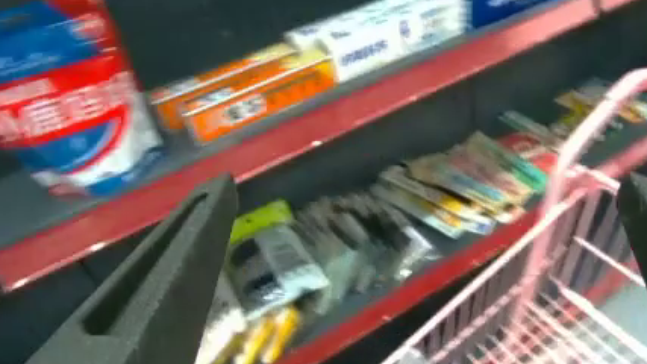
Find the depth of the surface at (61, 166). The surface at (61, 166) sits about 56.8 cm away.
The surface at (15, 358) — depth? That's 96.1 cm.
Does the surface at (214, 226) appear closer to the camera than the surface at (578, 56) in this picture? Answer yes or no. Yes.
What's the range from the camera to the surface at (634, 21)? Looks like 122.1 cm.
